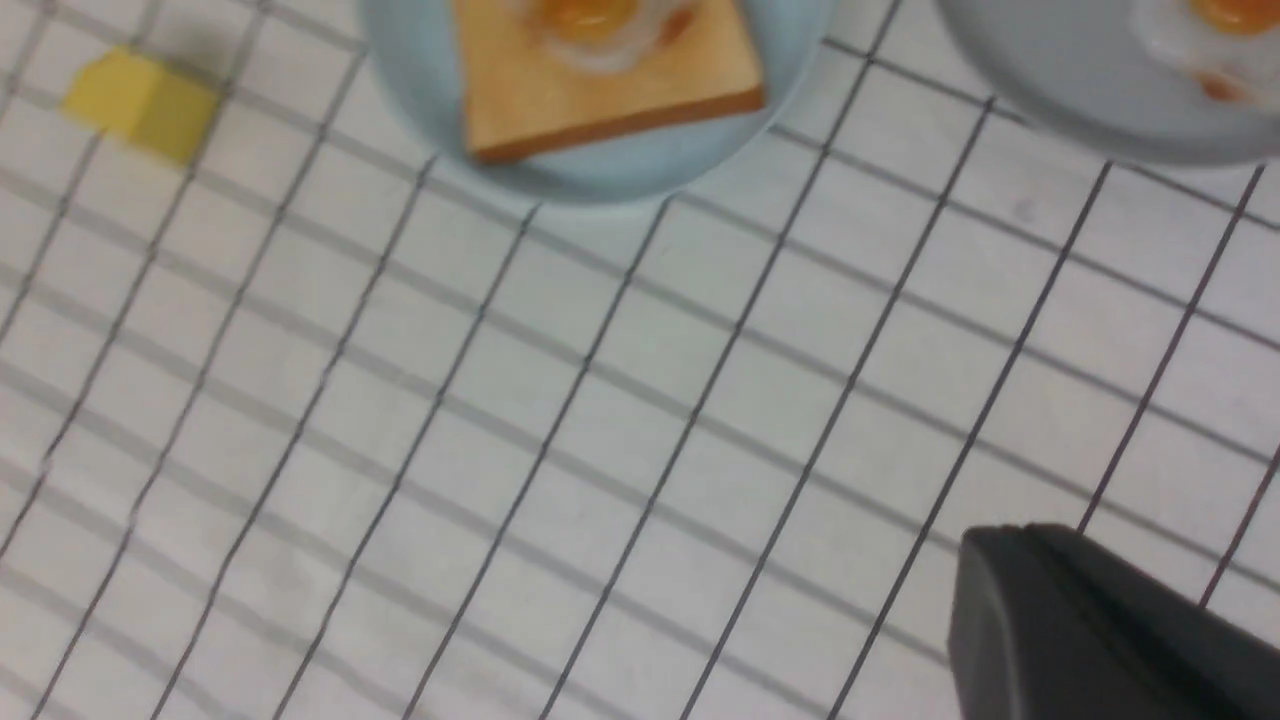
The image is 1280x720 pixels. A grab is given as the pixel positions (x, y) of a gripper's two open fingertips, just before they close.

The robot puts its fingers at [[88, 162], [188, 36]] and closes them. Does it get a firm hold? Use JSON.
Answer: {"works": true}

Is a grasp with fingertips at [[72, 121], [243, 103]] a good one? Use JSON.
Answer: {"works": true}

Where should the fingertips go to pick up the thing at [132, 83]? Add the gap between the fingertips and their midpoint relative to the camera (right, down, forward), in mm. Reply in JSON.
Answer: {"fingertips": [[128, 170], [186, 53]], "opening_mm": 56, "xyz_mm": [-214, -113, 388]}

